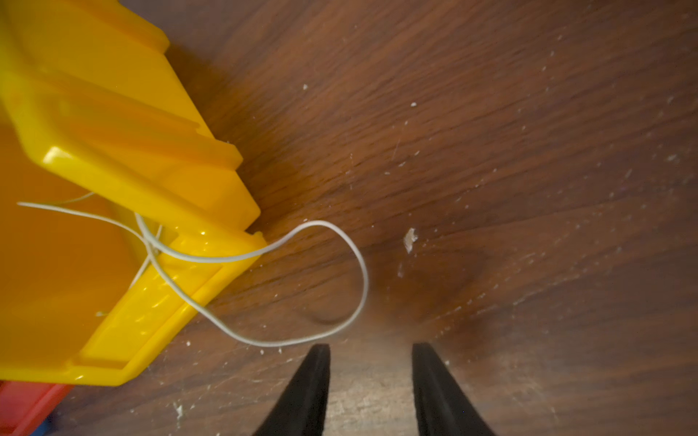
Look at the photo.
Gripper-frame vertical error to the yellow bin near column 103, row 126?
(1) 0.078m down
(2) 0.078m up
2
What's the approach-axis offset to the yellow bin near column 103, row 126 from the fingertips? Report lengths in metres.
0.019m.
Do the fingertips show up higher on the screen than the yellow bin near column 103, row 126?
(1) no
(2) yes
1
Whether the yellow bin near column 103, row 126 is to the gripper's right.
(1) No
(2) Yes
1
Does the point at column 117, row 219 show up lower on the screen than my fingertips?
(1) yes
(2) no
2
